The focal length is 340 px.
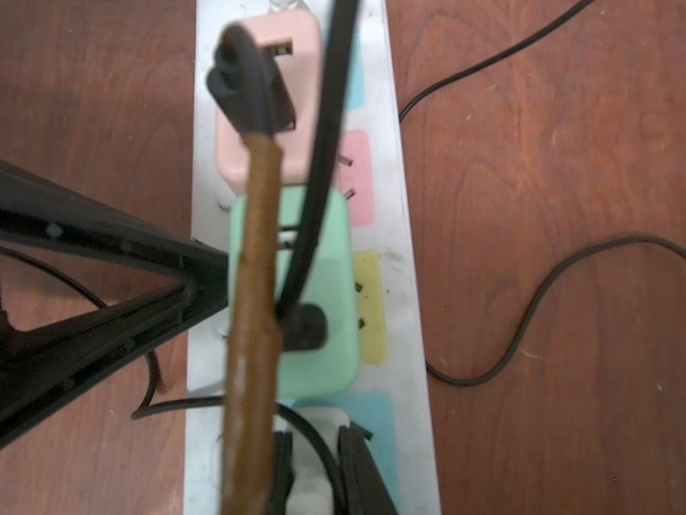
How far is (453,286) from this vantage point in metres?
0.141

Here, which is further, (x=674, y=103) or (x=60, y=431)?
(x=674, y=103)

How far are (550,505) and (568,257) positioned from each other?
0.086 metres

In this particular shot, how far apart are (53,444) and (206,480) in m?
0.068

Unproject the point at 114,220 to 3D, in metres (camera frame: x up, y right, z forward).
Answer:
(0.008, -0.055, 0.078)

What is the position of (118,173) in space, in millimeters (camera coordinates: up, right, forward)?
(36, -104, 152)

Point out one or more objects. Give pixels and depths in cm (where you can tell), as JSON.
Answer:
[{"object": "power strip", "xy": [399, 286], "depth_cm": 12.9}, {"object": "green adapter", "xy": [337, 327]}, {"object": "white plug", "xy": [305, 500], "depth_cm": 6.9}]

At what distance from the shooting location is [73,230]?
75mm

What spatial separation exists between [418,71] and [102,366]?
0.540 ft

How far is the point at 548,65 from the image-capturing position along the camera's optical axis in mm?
161

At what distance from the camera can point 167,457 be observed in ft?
0.418

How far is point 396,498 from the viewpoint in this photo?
115 millimetres

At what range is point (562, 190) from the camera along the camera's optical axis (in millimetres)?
149

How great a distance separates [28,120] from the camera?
0.158 meters

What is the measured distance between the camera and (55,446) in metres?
0.128

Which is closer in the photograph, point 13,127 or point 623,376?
point 623,376

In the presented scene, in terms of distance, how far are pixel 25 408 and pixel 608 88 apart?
23.4 centimetres
